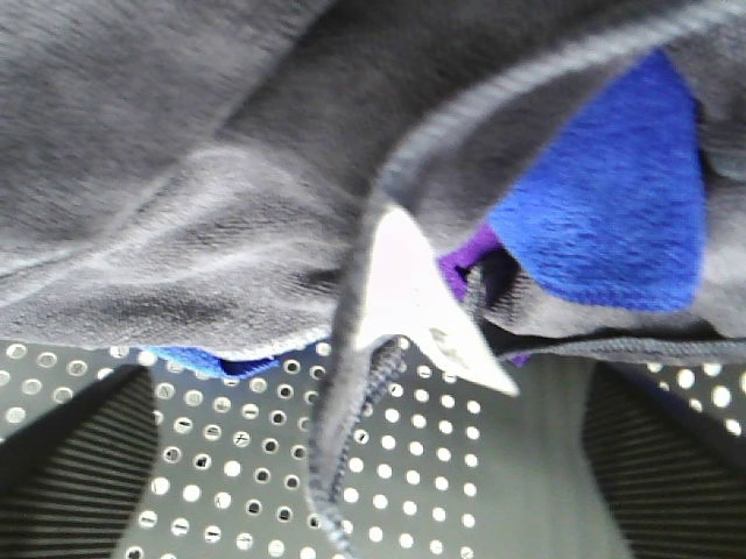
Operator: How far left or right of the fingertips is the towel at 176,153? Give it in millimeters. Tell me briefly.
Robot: It comes to 38 mm left.
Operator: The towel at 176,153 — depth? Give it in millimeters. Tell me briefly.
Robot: About 113 mm from the camera.
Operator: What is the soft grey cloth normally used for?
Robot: Drying or wiping things
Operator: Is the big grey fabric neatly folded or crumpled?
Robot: Crumpled
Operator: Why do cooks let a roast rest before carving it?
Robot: So it keeps more of its juices
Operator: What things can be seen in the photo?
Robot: Grey, blue and purple fabric, a white tag, a surface with round holes, two dark ridged gripper fingers
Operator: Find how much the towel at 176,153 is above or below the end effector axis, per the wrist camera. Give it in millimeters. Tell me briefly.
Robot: Around 51 mm up, I think.
